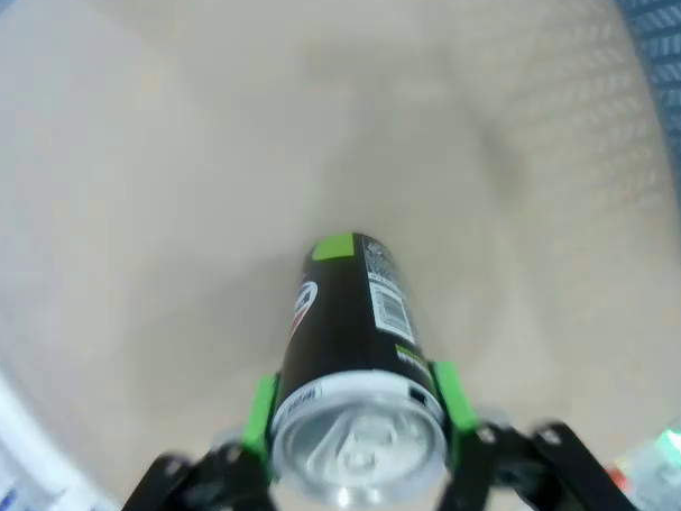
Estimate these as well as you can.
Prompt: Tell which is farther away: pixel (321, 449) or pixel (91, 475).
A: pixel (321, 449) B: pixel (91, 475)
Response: B

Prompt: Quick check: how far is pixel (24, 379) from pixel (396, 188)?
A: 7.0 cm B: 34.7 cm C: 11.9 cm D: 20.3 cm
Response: B

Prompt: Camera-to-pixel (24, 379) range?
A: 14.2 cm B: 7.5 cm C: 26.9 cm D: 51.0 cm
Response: C

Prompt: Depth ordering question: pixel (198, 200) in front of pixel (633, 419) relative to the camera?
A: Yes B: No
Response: A

